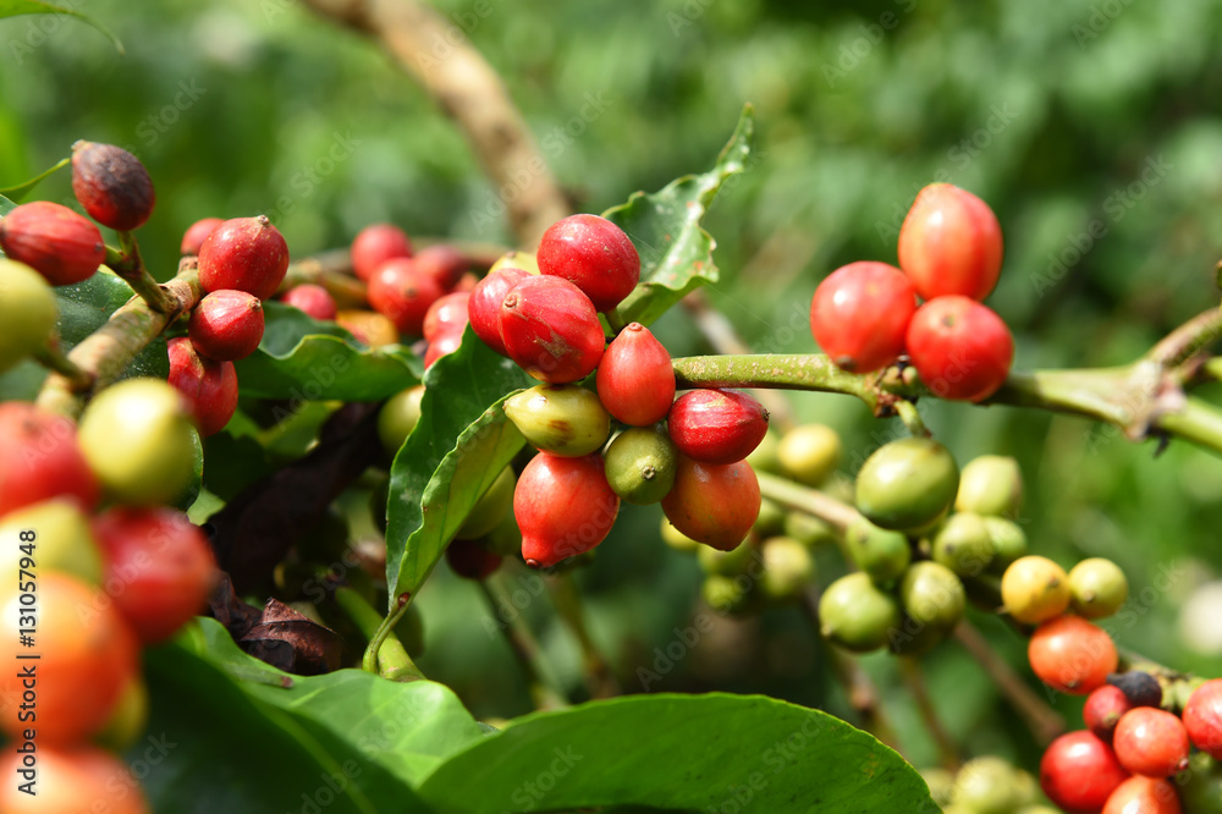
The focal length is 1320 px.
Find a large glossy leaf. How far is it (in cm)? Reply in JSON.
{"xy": [450, 458], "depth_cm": 18.2}
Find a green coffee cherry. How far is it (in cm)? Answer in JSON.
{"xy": [560, 419], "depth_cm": 17.8}
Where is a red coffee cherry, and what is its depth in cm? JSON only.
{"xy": [155, 568], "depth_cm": 12.9}
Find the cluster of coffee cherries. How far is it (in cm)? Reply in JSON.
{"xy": [950, 296], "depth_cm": 19.0}
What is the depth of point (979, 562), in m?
0.231
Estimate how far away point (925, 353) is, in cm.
18.2
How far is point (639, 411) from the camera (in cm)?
18.0
